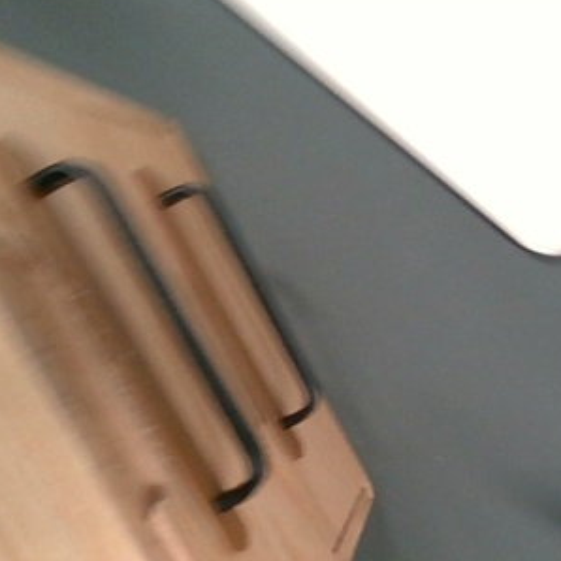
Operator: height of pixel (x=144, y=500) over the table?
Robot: 12.8 inches
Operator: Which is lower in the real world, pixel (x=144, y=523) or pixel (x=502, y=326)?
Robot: Pixel (x=502, y=326)
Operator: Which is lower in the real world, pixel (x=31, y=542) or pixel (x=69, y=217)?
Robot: Pixel (x=69, y=217)
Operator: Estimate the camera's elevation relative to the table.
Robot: 23.0 inches
